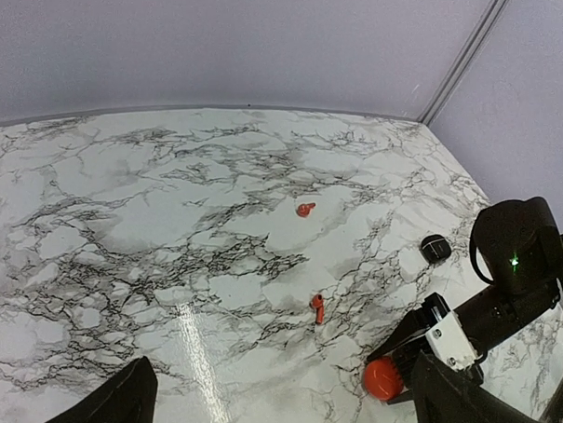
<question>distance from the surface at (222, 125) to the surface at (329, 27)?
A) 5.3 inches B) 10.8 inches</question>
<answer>B</answer>
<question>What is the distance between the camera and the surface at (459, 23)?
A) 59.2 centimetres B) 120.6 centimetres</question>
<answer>A</answer>
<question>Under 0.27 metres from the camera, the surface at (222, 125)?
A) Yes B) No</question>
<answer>B</answer>
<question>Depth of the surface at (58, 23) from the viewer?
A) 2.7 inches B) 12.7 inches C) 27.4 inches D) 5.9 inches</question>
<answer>B</answer>
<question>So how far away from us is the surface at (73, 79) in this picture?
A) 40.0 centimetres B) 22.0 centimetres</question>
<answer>A</answer>
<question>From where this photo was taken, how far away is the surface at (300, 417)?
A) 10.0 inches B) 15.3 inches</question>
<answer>A</answer>
